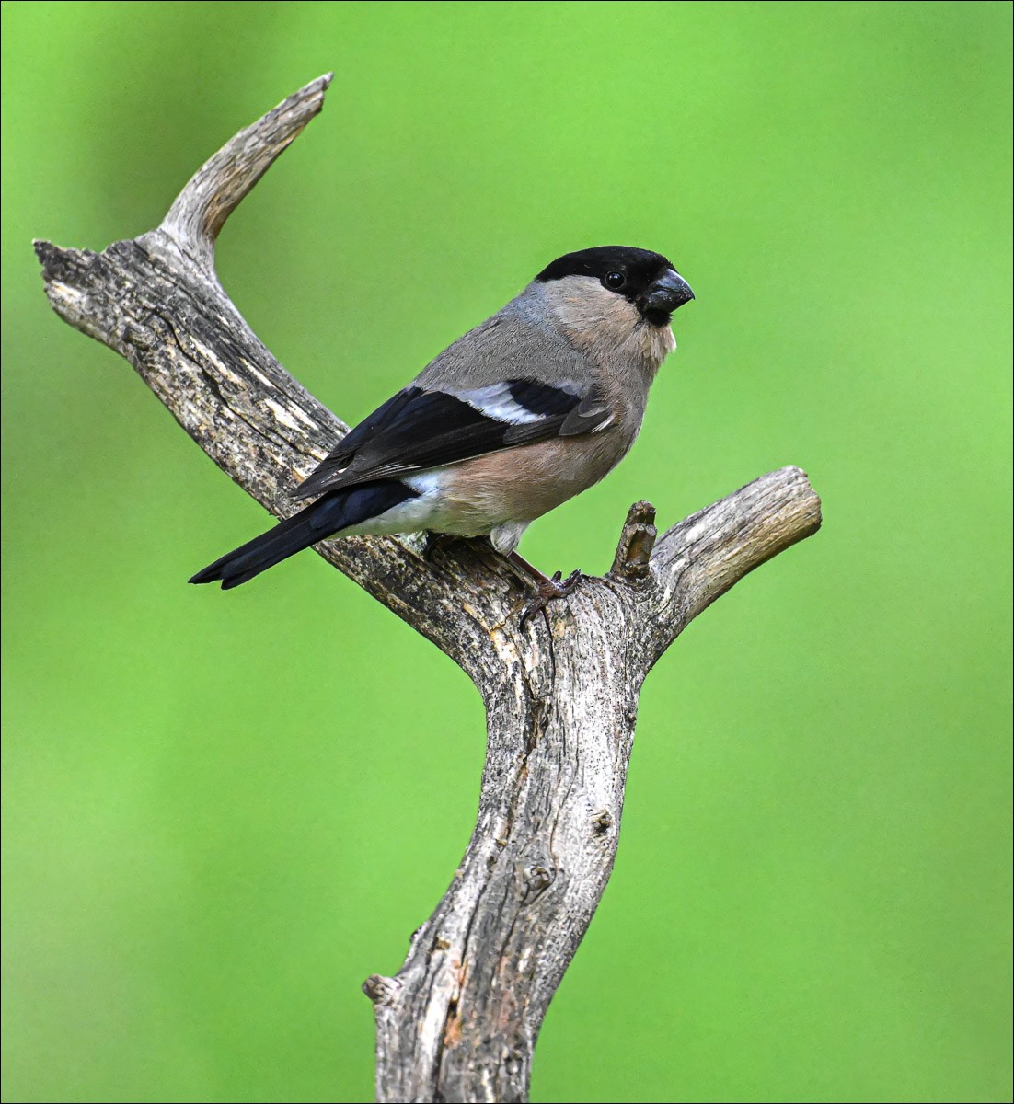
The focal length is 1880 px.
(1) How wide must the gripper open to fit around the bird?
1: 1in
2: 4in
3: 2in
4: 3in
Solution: 4
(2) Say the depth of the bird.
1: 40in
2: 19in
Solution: 2
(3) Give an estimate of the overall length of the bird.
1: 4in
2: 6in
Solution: 2
